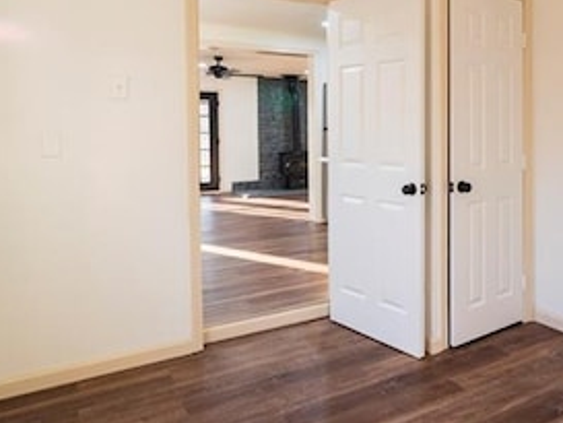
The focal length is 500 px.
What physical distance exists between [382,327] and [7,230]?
188cm

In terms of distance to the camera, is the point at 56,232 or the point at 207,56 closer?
the point at 56,232

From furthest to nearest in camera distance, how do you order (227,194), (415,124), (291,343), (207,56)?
(227,194), (207,56), (291,343), (415,124)

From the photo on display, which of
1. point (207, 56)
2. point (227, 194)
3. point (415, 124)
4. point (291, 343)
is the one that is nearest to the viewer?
point (415, 124)

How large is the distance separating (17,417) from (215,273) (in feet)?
6.68

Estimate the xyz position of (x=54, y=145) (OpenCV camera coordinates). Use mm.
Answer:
(-1011, -344, 2758)

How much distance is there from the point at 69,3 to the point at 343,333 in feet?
7.46

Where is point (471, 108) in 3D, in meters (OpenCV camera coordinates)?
(1.06, -0.57, 2.61)

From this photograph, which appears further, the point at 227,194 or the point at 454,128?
the point at 227,194

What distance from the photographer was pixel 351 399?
2.42 metres

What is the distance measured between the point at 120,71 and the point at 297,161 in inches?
310

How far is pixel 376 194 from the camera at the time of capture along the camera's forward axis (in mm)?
2873

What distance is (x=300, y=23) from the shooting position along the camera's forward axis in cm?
519

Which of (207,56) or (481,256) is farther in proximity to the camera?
(207,56)

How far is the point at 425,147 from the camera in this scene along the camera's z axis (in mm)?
2574

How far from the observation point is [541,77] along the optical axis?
2702mm

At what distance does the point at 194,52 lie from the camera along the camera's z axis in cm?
287

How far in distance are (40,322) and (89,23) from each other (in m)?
1.44

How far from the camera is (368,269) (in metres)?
3.00

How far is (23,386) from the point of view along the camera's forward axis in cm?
286

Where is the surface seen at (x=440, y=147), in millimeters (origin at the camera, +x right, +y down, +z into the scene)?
(856, -338, 2552)

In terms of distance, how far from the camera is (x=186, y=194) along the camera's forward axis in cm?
298

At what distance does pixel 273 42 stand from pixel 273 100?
491 cm
